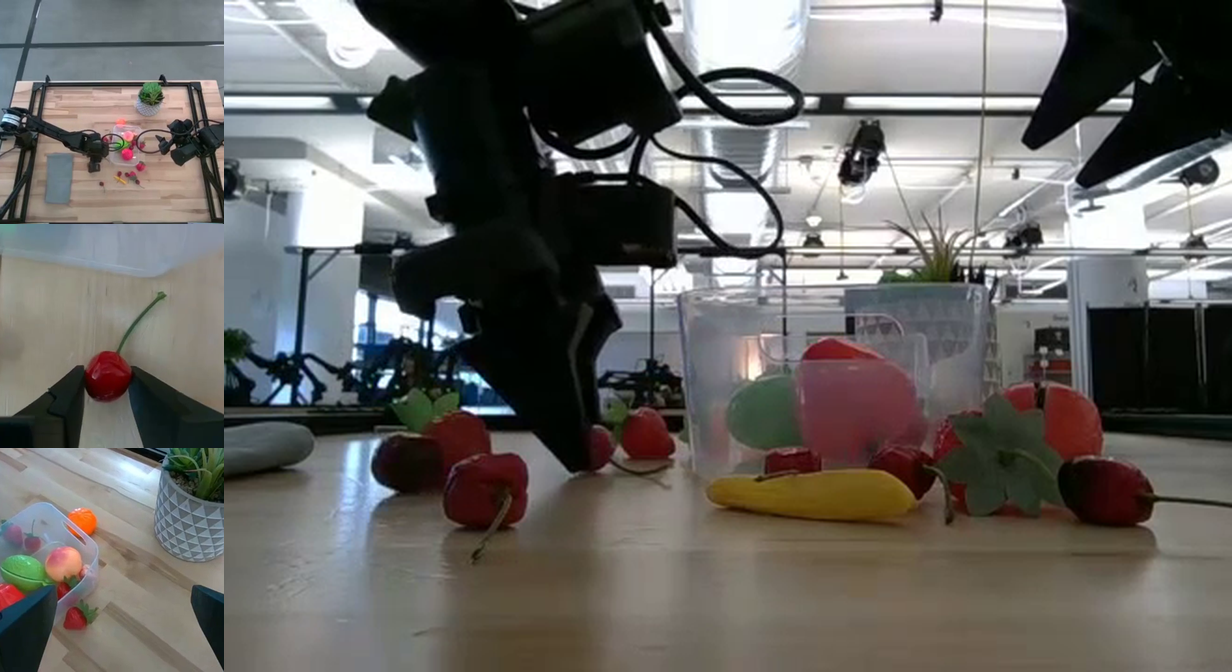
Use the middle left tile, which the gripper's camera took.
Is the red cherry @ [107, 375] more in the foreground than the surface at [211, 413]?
Nope
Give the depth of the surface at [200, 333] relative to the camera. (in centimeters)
~11.9 centimeters
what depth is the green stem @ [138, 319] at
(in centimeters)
~11.5 centimeters
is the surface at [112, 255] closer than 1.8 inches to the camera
Nope
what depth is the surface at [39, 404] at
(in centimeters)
~6.2 centimeters
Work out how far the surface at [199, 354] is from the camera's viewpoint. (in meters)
~0.118 meters
